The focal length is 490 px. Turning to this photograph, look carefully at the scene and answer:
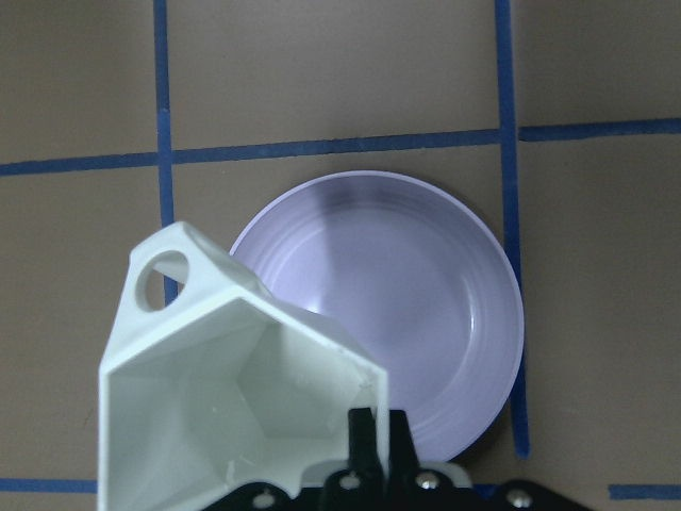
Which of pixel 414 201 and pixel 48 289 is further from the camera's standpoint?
pixel 48 289

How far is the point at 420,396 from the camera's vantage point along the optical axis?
32.9 cm

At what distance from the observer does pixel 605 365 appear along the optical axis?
321 mm

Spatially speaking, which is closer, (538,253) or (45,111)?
(538,253)

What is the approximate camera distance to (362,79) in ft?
1.09

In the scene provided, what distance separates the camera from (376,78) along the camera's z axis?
13.10 inches

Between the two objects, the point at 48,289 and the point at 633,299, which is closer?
the point at 633,299

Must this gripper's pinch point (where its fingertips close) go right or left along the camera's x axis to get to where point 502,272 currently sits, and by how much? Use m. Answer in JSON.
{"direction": "right", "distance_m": 0.086}

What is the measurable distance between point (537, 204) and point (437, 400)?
0.475 ft

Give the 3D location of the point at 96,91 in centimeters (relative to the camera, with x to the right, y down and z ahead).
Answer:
(-18.0, -11.9, 35.5)

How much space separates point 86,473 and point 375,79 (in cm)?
35.3

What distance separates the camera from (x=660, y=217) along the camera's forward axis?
315mm

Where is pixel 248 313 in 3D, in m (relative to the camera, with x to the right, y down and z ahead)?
(-0.037, 0.023, 0.190)

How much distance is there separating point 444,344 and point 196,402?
0.18 meters

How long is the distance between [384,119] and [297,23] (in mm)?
90

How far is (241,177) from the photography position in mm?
345

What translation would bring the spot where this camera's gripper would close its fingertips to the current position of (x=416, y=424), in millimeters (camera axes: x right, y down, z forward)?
(36, 54, 167)

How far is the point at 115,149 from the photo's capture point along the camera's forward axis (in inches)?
13.97

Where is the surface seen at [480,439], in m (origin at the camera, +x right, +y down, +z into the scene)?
(0.091, 0.124, 0.331)

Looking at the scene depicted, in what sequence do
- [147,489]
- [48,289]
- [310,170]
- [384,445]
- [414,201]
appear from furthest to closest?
1. [48,289]
2. [310,170]
3. [414,201]
4. [147,489]
5. [384,445]

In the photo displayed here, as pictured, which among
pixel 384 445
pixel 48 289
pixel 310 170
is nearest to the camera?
pixel 384 445

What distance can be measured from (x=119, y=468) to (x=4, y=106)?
0.33 meters

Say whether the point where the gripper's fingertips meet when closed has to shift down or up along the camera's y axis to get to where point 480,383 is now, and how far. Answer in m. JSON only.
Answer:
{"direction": "down", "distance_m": 0.024}

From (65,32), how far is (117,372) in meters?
0.31

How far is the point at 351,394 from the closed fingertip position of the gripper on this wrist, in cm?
5.3

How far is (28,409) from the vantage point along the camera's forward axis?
0.37 meters

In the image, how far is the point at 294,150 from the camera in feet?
1.12
